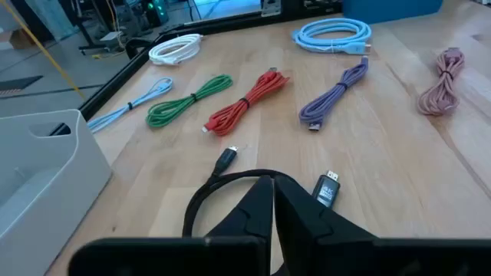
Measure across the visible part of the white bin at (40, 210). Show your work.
True span ≈ 15.2 cm
Opposite edges: (55, 112), (55, 257)
Span in pixels = 257 - 112 = 145 px
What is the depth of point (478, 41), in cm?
37.8
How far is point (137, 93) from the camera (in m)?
0.472
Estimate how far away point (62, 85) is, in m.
3.305
